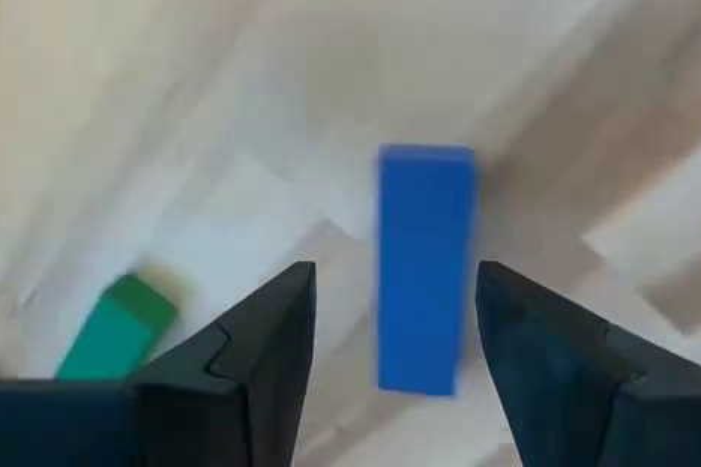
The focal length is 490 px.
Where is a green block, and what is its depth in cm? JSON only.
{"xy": [132, 316], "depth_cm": 15.8}
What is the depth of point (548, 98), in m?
0.118
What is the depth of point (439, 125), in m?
0.126
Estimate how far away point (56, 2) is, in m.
0.136
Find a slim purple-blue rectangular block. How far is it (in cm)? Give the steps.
Location: (425, 173)
Endpoints: (379, 270), (468, 271)
Apparent size = √((468 − 379)² + (271 − 270)²) = 89 px
True size ≈ 2.2 cm
Distance from the camera = focal length × true size ÷ apparent size = 490 × 2.2 ÷ 89 = 12.1 cm
